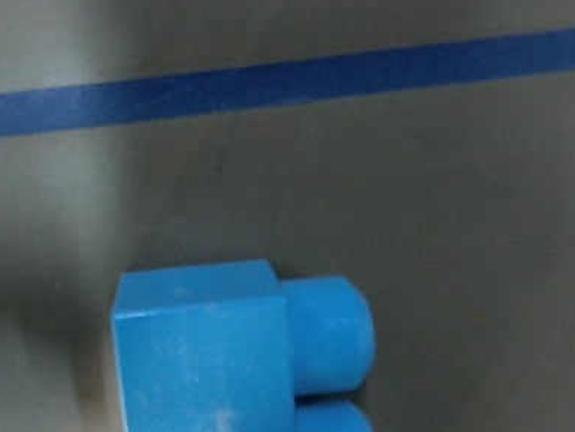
From the camera, how far is pixel (x=365, y=341)? Answer: 0.155 m.
camera to pixel (x=45, y=193) distance pls Answer: 0.162 m.
Between pixel (x=166, y=325) and pixel (x=429, y=3), which is at greater depth? Answer: Pixel (x=429, y=3).
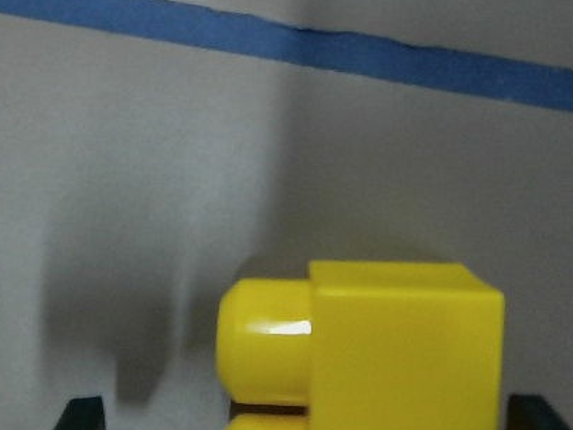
From the camera, how far is pixel (x=463, y=310)? Answer: 0.129 m.
camera to pixel (x=459, y=72) distance pls Answer: 0.158 m.
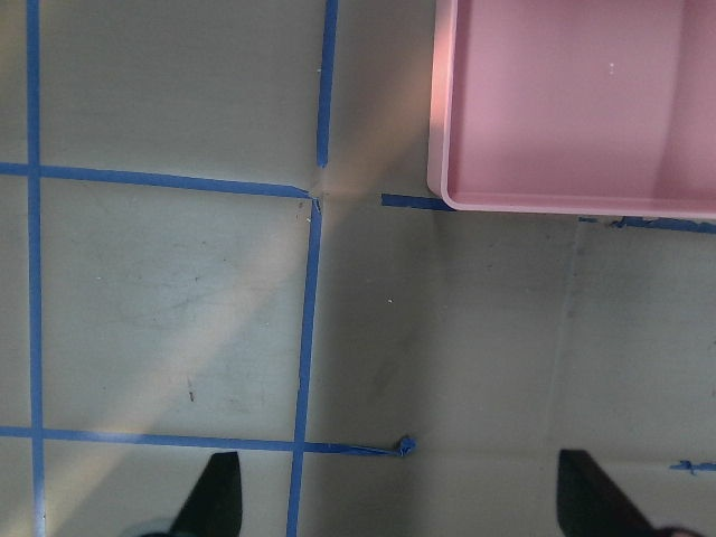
From the camera, how far is pixel (x=284, y=91)? Answer: 0.439 m.
camera to pixel (x=684, y=152) distance pls Answer: 0.465 m.
